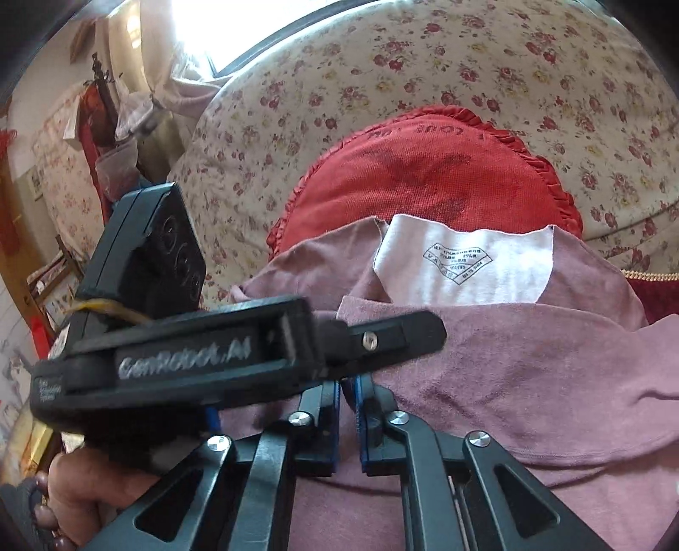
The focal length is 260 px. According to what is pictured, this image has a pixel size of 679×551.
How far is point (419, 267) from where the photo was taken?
18.5cm

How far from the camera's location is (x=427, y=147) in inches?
8.53

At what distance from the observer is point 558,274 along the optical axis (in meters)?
0.146

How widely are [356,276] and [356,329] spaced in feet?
0.429

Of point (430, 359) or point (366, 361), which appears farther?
point (430, 359)

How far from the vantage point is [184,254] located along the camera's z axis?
116mm

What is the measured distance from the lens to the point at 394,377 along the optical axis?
0.167m

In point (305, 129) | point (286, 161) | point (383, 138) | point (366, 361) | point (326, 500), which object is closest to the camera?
point (366, 361)

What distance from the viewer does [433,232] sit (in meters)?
0.192

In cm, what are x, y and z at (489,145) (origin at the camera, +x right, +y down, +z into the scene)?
(14.8, -15.7, 19.9)

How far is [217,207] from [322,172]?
35.9 centimetres

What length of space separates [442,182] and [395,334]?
0.187 meters

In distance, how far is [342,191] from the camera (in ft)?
0.857

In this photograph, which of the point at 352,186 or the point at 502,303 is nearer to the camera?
the point at 502,303

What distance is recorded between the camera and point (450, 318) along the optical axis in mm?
166

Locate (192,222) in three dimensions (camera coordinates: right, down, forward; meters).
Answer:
(-0.402, -0.210, 0.601)

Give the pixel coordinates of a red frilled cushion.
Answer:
(429, 170)

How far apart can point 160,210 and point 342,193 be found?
0.207 metres
